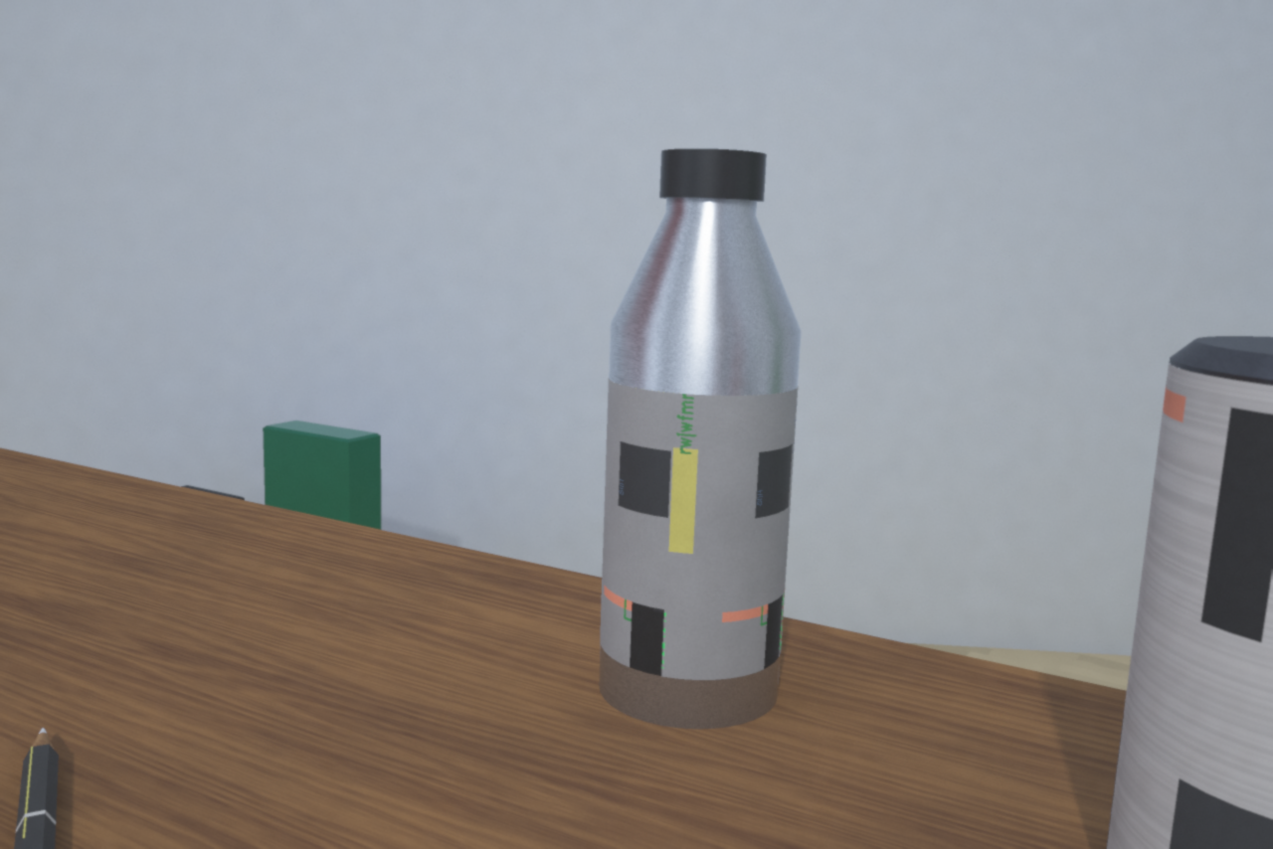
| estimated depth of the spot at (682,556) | 29.2 cm |
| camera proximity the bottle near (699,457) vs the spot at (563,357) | the bottle near (699,457) |
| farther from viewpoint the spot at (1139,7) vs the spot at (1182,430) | the spot at (1139,7) |
